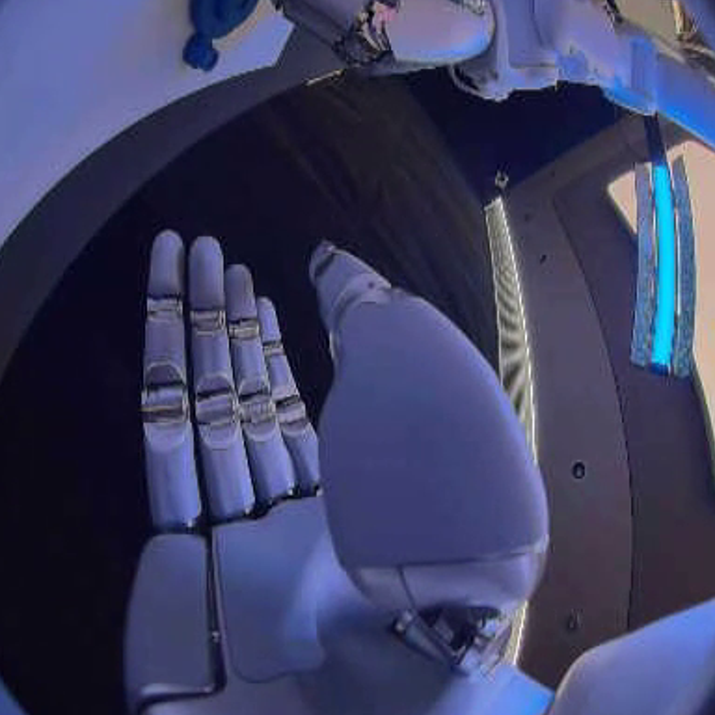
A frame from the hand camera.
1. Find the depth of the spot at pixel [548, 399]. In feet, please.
The z-distance from the camera to the spot at pixel [548, 399] is 4.9 ft.
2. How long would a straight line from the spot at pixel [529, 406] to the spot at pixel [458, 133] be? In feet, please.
From the spot at pixel [529, 406] to the spot at pixel [458, 133] it is 7.4 ft.
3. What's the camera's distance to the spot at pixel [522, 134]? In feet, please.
In this image, the depth of the spot at pixel [522, 134] is roughly 6.3 ft.
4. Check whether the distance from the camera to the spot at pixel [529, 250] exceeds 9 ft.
no
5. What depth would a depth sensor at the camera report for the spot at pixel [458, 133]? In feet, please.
The distance from the camera to the spot at pixel [458, 133] is 7.0 ft.
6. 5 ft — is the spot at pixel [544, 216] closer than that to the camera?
no
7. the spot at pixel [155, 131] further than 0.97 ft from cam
no
